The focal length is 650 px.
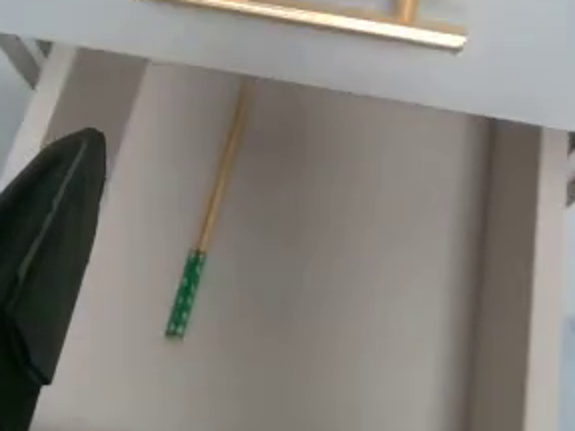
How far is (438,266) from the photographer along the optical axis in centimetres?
48.4

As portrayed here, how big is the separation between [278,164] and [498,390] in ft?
0.747

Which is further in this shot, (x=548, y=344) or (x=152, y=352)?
(x=152, y=352)

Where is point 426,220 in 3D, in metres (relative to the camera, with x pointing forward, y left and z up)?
(0.494, -0.105, -0.003)

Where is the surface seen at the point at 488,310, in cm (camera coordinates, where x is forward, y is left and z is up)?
(44.6, -13.7, -6.4)

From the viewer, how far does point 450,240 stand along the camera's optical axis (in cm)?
49.0

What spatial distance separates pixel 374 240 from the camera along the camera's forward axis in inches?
19.36

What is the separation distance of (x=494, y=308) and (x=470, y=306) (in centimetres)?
4.1

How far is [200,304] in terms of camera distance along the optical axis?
0.483 m

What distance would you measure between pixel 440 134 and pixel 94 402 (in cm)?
32.6

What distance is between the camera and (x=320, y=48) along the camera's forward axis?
316 mm

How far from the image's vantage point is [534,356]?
0.349 metres

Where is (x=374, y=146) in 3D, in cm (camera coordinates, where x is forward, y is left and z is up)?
(51.3, -6.9, 5.5)

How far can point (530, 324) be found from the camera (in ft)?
1.174

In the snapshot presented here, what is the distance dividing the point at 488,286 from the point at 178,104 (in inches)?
10.83

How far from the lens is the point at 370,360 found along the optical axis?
1.542ft

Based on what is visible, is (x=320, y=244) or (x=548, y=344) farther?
(x=320, y=244)

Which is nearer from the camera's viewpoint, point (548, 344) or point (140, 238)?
point (548, 344)

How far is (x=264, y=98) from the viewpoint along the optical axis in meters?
0.527

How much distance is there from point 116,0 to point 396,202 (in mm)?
269

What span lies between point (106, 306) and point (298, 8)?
11.88 inches
